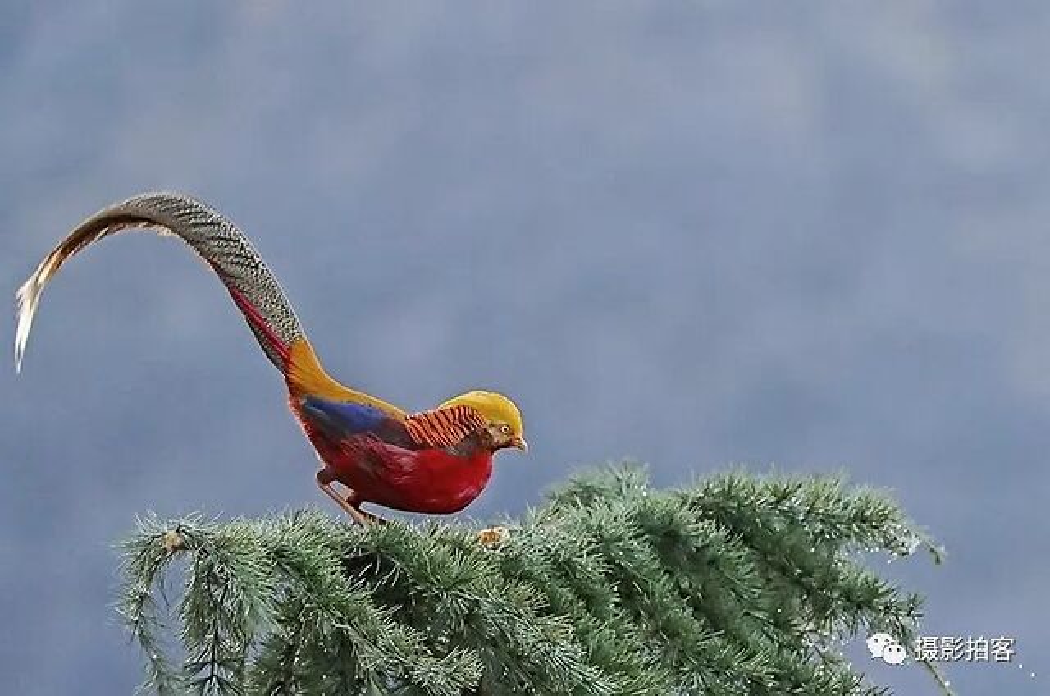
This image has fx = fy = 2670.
sensor-to-bird distance ... 3.7 m
point (661, 580) distance to camera ... 3.9 m
range to point (699, 522) ... 4.0 m
Euclidean the bird at (315, 399)–point (661, 580) ... 0.6 m
camera range to point (133, 588) ... 3.4 m
point (461, 447) depth estimate ... 3.8 m
